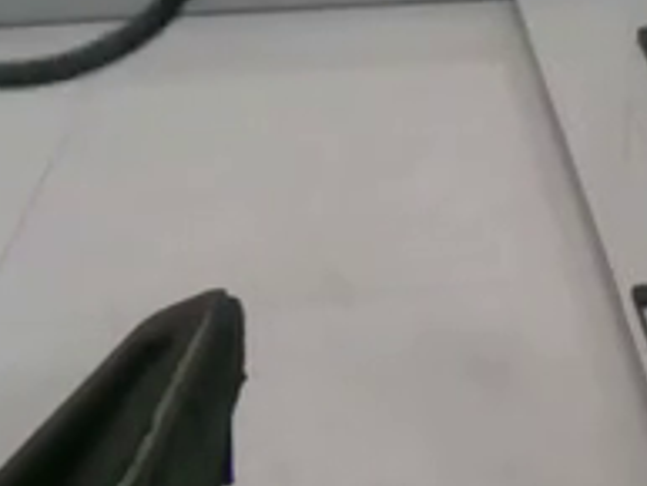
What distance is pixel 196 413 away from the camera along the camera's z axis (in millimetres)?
113

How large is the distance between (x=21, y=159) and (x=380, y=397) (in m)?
0.825

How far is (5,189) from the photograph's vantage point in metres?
1.684

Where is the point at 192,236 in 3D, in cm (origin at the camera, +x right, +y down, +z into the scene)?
(-15.8, -0.5, 149.4)

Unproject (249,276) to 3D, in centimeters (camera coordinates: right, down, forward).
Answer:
(-8.3, 4.3, 138.8)

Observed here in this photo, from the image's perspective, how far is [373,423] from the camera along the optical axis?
1.114 meters

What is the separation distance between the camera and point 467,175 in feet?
5.007

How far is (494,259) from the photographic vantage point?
1.335 metres

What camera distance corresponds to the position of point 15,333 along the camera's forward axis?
1.364 metres

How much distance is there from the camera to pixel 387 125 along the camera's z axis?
169.3 centimetres

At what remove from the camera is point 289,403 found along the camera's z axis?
1.164 meters

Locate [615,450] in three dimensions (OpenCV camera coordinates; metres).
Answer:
(0.276, 0.198, 1.017)

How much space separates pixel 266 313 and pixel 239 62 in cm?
77.4

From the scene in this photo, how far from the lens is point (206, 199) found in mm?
1578
